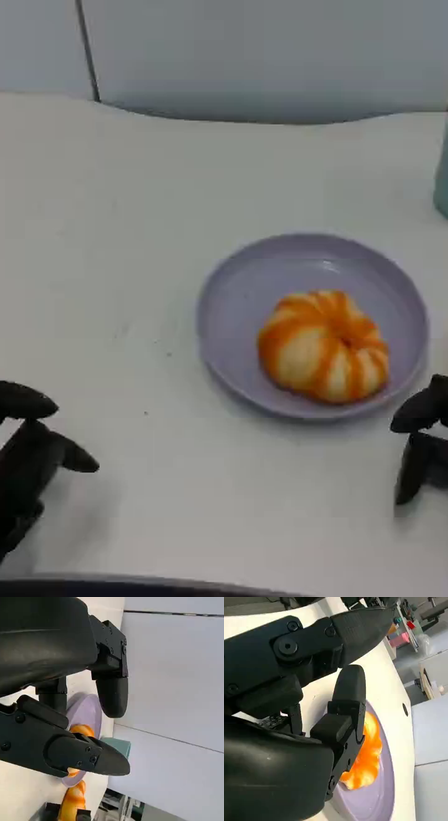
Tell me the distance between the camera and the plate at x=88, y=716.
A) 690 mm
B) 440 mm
B)
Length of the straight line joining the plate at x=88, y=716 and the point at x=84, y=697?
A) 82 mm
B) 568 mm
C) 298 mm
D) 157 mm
A)
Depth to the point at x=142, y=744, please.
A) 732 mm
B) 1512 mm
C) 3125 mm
A)
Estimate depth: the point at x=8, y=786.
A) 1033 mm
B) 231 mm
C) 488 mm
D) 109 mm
B)
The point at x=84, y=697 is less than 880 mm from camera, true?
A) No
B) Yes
B)
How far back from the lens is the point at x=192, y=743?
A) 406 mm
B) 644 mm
B)
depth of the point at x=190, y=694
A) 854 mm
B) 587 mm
B)
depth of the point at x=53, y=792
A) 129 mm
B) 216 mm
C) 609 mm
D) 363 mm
D)
